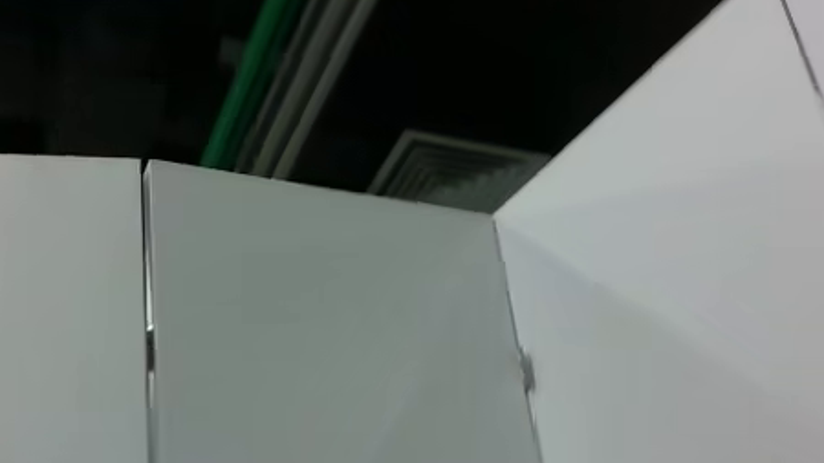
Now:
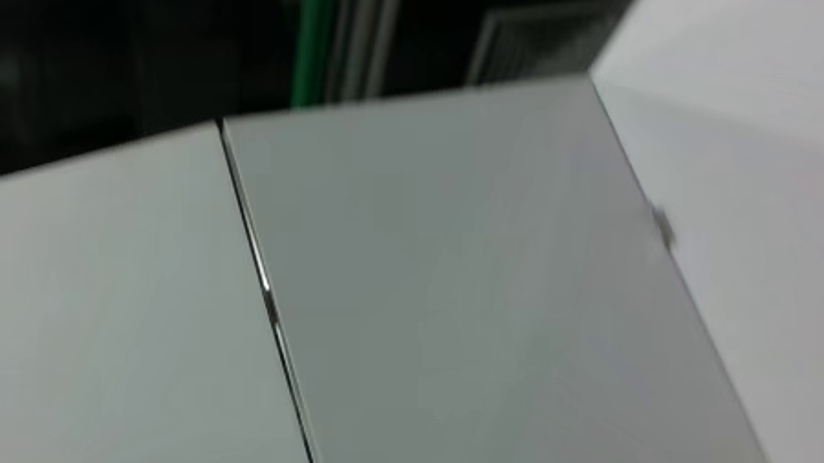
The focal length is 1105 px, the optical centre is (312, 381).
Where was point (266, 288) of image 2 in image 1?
[149, 328]
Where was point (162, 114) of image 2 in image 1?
[74, 133]
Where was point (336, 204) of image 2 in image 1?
[235, 268]
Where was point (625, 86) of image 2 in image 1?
[523, 235]
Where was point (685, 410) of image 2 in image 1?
out of view
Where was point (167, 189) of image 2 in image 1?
[74, 209]
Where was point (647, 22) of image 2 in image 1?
[556, 183]
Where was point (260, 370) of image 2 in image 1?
[122, 408]
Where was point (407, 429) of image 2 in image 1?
out of view
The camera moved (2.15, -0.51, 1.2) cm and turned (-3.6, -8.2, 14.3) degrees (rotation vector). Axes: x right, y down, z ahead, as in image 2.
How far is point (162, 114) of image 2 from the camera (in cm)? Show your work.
Match in image 1: (74, 133)
Lens distortion: small
Corrected for the turn = (74, 133) rotated by (3.6, 8.2, -14.3) degrees = (170, 113)
Parallax in x = 170 - 162 = 8 px, too small to triangulate
Estimated depth ≈ 287.9 cm
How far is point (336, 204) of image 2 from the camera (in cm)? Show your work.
Match in image 1: (235, 268)
Lens distortion: small
Corrected for the turn = (235, 268) rotated by (3.6, 8.2, -14.3) degrees = (357, 201)
Parallax in x = 357 - 336 = 21 px
Pixels from centre = 357 - 312 = 45 px
Depth = (focal length * move right - pixels from centre * move ahead) / parallax = (1105 * 2.15 - 45 * 1.2) / 21 = (2375.75 - 54) / 21 = 2321.75 / 21 = 110.6 cm
